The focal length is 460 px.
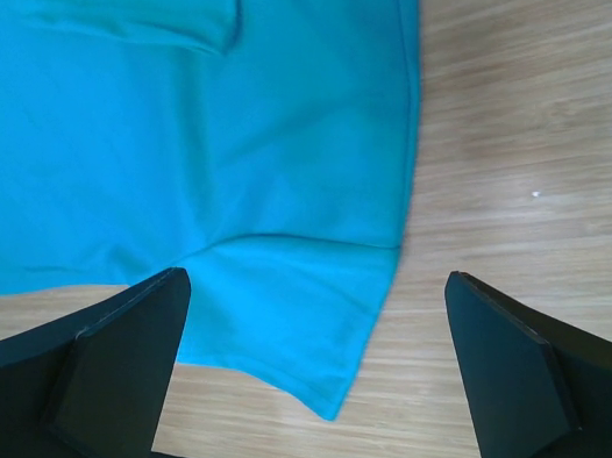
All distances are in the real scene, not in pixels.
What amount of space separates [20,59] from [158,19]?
0.349 ft

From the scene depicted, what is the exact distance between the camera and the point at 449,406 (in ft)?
0.84

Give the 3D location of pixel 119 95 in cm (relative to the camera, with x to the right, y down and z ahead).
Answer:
(-9.8, -7.0, 24.2)

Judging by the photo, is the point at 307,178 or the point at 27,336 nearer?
the point at 27,336

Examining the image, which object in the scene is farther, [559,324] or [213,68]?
[213,68]

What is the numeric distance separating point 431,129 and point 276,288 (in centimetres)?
12.7

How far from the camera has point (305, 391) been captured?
0.30 meters

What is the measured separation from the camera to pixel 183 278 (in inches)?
5.80

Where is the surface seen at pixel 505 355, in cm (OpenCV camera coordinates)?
(4.5, 2.8, 10.1)

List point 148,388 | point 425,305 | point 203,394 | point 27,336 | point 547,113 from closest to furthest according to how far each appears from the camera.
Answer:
point 27,336
point 148,388
point 547,113
point 425,305
point 203,394

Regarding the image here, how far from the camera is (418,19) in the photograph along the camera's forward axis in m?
0.17

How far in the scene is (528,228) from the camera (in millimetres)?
188

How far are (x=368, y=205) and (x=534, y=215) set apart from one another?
7.1 cm

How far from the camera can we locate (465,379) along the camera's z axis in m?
0.13

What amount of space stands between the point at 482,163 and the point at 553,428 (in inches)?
4.88

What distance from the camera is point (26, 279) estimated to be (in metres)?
0.38

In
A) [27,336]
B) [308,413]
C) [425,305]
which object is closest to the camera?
[27,336]

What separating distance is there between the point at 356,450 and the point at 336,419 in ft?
0.10

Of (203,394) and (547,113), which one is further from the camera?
(203,394)

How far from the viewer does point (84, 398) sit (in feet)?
0.29

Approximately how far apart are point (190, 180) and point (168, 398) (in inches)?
8.58

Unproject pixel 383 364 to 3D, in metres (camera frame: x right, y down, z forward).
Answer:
(0.045, 0.078, 0.261)

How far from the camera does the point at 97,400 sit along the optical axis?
0.305 feet
